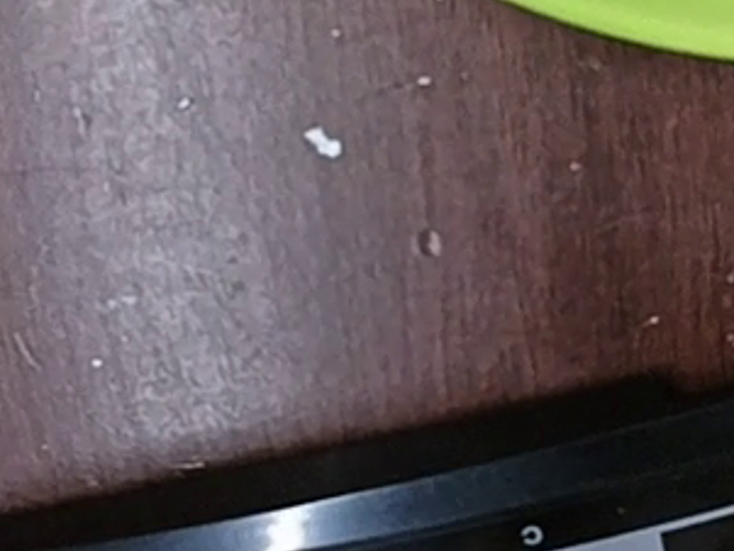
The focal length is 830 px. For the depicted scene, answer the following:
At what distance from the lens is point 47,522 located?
0.123m

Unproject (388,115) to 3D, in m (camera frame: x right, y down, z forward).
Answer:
(0.003, -0.020, 0.104)

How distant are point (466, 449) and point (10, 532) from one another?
0.076 meters

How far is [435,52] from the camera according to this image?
0.101 m

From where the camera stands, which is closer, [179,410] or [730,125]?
[730,125]

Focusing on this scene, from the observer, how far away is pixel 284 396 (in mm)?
117

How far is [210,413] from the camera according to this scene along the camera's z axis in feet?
0.392

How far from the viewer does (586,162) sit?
10.2 cm

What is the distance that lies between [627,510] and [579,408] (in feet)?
0.052

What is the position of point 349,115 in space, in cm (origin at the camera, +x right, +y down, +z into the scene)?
(-0.2, -2.0, 10.5)

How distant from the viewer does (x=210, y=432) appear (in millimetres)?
121

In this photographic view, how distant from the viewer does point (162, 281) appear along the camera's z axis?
0.376ft

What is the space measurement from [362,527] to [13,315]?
62 millimetres

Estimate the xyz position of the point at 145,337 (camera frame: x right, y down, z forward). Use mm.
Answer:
(-32, 9, 118)

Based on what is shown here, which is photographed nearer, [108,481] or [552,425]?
[552,425]

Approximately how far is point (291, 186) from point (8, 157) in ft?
0.142

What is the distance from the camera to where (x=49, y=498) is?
129 millimetres

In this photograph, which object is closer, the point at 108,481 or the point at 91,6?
the point at 91,6

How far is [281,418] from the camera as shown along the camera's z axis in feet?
0.388

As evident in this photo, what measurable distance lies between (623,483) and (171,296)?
0.216 feet

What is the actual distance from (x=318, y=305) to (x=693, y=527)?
5.8 centimetres
